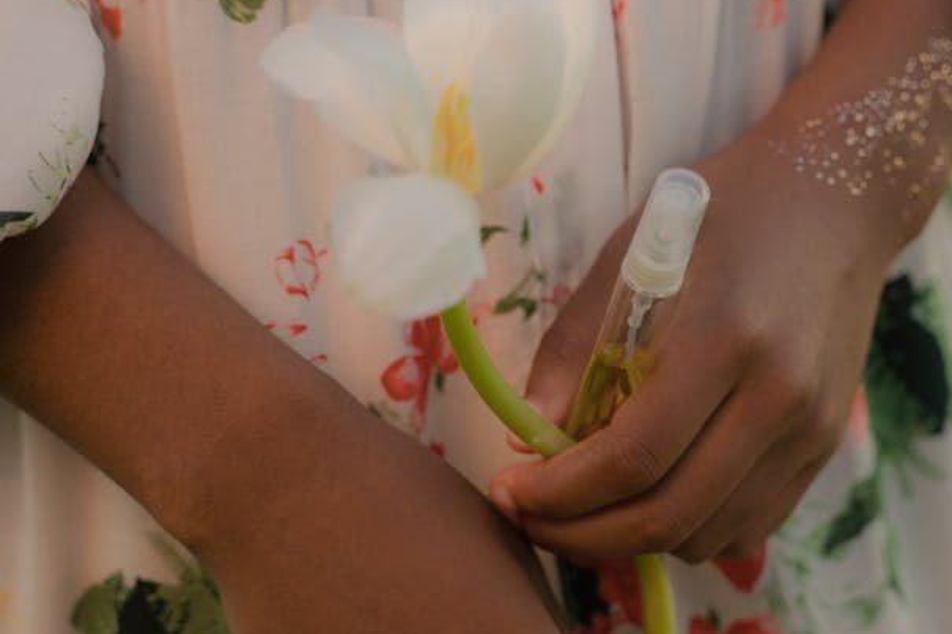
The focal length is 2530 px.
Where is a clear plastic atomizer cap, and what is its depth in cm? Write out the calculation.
Position in the image: (666, 233)
Opposite edges: (644, 293), (688, 172)
Apparent span = sqrt((688 - 644)^2 + (293 - 172)^2) = 129 px
Real span ≈ 2.4 cm
Distance = focal length * real span / apparent span = 2530 * 2.4 / 129 = 47.1 cm
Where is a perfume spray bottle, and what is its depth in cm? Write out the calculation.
Position in the image: (641, 299)
Opposite edges: (587, 433), (691, 172)
Apparent span = sqrt((691 - 587)^2 + (433 - 172)^2) = 281 px
Real span ≈ 5.6 cm
Distance = focal length * real span / apparent span = 2530 * 5.6 / 281 = 50.4 cm
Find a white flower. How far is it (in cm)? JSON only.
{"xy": [442, 103], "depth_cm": 45.6}
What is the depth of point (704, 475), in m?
0.542
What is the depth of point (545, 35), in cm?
45.9
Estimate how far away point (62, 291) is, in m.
0.544
